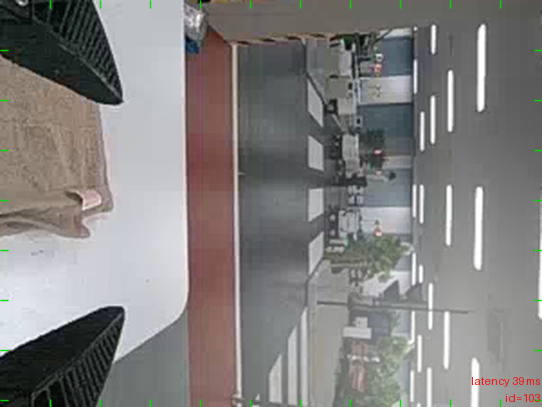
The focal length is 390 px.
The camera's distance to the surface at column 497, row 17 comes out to 2.51 m.
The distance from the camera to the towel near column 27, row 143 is 0.31 m.
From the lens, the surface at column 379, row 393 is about 10.62 m away.
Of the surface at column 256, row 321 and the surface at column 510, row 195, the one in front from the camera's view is the surface at column 256, row 321.
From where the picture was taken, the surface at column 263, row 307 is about 4.21 m away.
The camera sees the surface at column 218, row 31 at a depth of 2.78 m.
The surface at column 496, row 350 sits 5.15 m from the camera.
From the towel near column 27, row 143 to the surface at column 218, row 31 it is 2.74 m.
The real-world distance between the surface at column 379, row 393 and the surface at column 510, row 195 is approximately 7.94 m.
